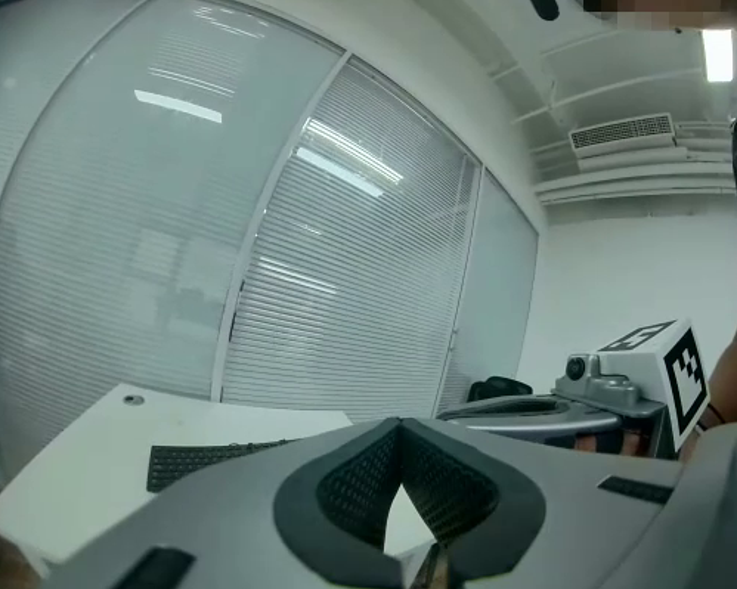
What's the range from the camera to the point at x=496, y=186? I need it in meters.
1.370

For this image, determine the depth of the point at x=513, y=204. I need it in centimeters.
148.8

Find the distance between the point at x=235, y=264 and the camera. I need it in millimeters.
667

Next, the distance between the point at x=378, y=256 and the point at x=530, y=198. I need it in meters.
1.767

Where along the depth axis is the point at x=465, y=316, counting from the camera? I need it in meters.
1.205

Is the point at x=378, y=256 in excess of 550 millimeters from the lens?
yes

